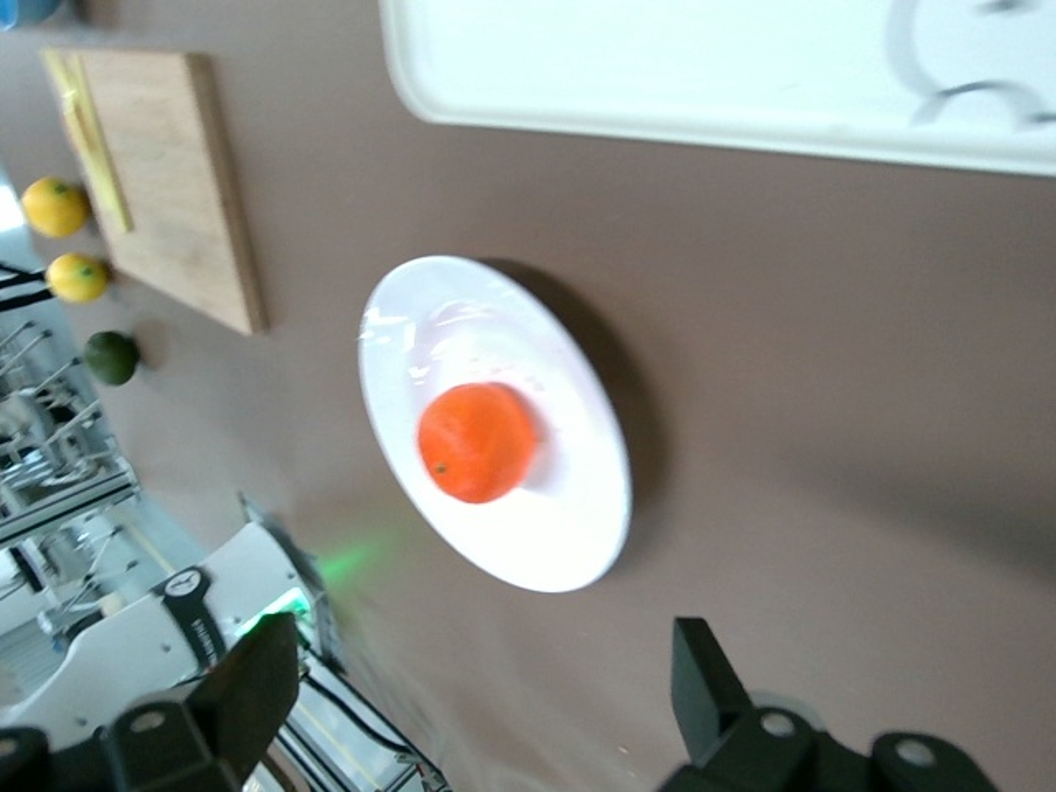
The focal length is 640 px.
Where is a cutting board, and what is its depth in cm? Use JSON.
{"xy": [182, 243], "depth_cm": 62.6}
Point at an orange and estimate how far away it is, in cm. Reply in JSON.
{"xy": [479, 441], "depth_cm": 35.8}
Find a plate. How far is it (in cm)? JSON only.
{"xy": [449, 322], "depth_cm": 39.4}
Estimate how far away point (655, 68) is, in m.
0.260
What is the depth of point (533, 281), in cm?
35.4
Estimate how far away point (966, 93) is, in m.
0.198
